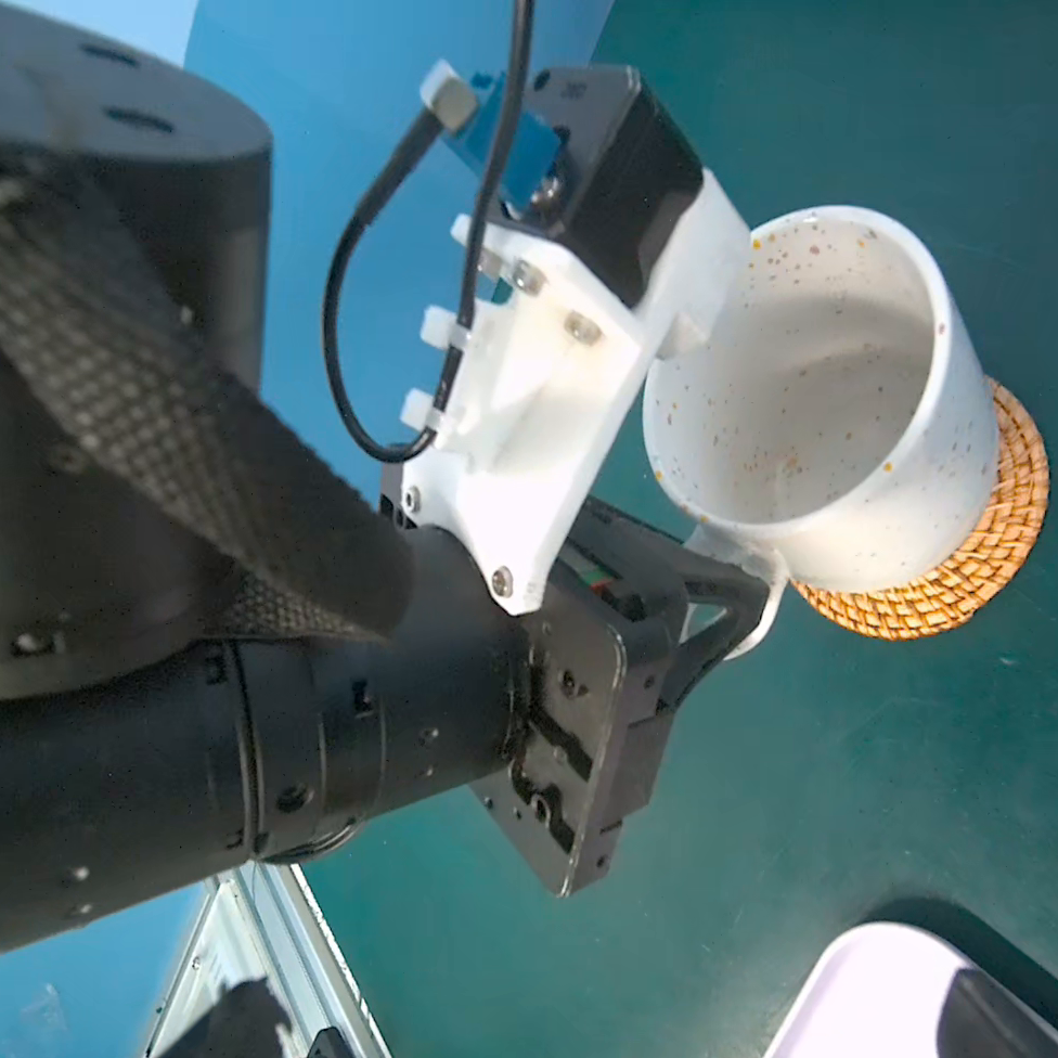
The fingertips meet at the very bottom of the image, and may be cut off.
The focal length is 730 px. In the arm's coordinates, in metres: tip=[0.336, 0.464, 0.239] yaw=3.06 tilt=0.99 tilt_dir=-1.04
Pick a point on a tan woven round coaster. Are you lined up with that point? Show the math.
Tan woven round coaster: pixel (907, 611)
Going straight down, the gripper lands at: (995, 895)
Gap right in the image ~ -0.015 m
Gap up in the image ~ 0.098 m
Image right, in the arm's axes = (cos(yaw), sin(yaw)) = (cos(3.06), sin(3.06)) = (-0.997, 0.082)
Image up, in the arm's axes = (-sin(yaw), cos(yaw)) = (-0.082, -0.997)
Move = gap right * image right + gap up * image up = -0.015 * (-0.997, 0.082) + 0.098 * (-0.082, -0.997) = (0.007, -0.099) m
Goal = tip + move = (0.336, 0.464) + (0.007, -0.099) = (0.343, 0.365) m
Length of the move = sqrt(0.007**2 + (-0.099)**2) = 0.099 m
Lined up (within 0.02 m)? 0.099 >= 0.02, so no
